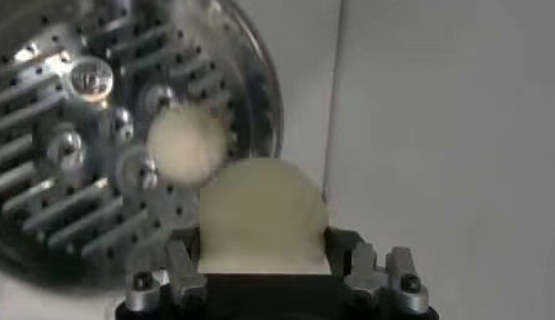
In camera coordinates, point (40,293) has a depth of 29 cm.
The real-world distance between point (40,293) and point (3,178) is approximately 12 cm.
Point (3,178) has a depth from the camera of 34 cm.
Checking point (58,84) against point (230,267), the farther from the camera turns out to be point (58,84).
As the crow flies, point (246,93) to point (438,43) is 48 cm.
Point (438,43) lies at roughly 75 cm from the camera.
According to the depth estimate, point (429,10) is 75 cm from the camera.
